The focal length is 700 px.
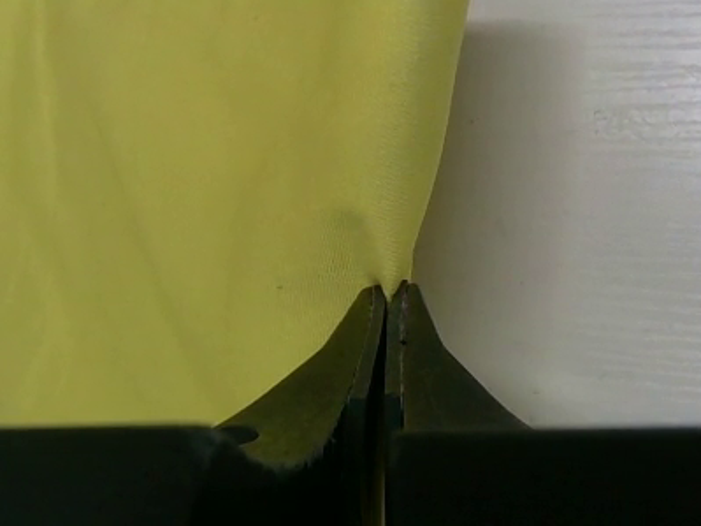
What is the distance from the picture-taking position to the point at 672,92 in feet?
0.642

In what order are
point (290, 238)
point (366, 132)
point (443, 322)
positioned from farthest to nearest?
point (443, 322) → point (290, 238) → point (366, 132)

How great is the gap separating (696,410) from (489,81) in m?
0.120

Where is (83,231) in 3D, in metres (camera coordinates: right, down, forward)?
(-0.098, -0.012, 0.266)

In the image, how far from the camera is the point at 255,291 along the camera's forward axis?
0.642ft

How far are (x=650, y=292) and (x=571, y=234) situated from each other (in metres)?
0.029

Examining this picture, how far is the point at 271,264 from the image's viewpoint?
0.190m

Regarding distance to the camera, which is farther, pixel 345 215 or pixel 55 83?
pixel 55 83

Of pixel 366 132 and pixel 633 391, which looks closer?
pixel 366 132

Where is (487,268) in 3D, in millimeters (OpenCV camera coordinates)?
(45, 2, 225)

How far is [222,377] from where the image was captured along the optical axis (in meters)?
0.212

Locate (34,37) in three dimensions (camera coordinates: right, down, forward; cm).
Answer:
(-12.6, -9.0, 28.3)

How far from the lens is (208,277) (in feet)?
0.713

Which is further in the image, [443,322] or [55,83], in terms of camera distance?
[55,83]

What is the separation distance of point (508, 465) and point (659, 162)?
0.620 feet

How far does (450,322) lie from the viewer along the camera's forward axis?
0.231 m

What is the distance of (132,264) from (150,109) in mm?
54

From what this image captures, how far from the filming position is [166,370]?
23.5 cm

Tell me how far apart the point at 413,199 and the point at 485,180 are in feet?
0.257

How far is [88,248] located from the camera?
26.4 cm

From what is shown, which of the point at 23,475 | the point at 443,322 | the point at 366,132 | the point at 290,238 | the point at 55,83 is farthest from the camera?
the point at 55,83

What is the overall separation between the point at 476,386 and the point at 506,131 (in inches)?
5.82

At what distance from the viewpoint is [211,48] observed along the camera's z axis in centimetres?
22.3
